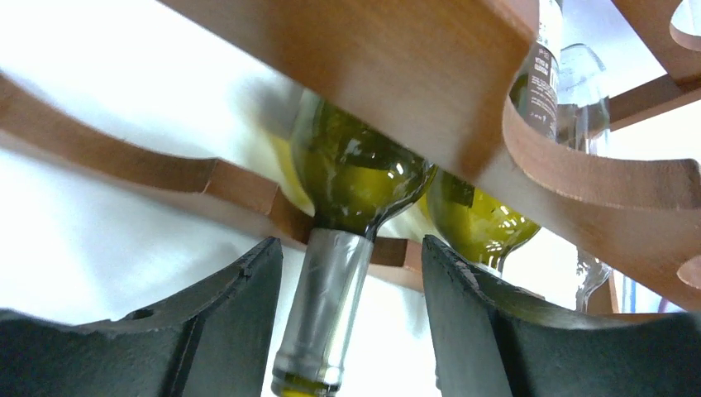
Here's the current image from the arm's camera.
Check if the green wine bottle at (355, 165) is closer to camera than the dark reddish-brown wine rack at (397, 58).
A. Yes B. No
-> B
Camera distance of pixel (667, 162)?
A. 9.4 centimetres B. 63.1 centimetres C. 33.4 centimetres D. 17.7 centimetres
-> A
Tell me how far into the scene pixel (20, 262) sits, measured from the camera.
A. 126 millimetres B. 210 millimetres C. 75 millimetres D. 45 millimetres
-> A
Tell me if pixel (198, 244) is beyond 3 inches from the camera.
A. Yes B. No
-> A
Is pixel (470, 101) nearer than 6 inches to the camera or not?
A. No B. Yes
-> B
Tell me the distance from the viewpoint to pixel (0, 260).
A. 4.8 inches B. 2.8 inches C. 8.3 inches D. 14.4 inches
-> A
